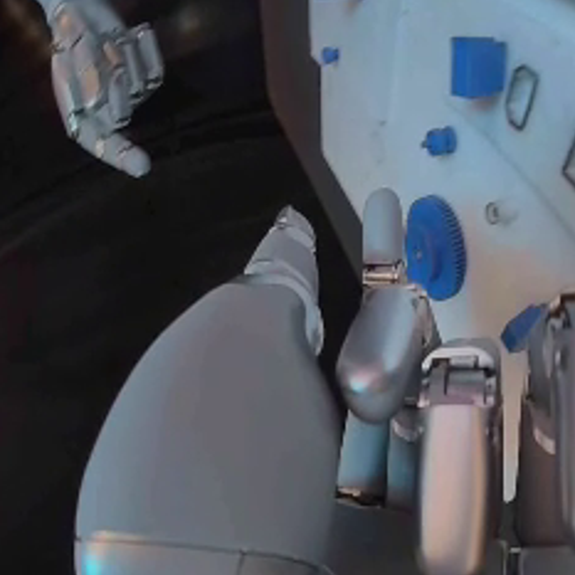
**I need the actual distance from the surface at (260, 198) to the surface at (376, 134), not the on-screen one. Answer in mm. Number only.**
694

**Give me the depth of the surface at (477, 117). Answer in mm. Number only.**
146

**Does the surface at (472, 285) sit beyond the 300 mm mark from the camera? (Y/N)**
N.

**the depth at the surface at (376, 134)? Answer in mm. Number only.**
273

**What's the straight distance from the surface at (472, 285) over to the surface at (314, 45)? Answer in mm. Number only.**
242

**I'd like the distance from the camera to the surface at (213, 127). Answer in mm. Number only.**
1190

**How far apart are the surface at (33, 438) and the surface at (213, 127) in real space, point to point? Answer in mm. Number only.**
980

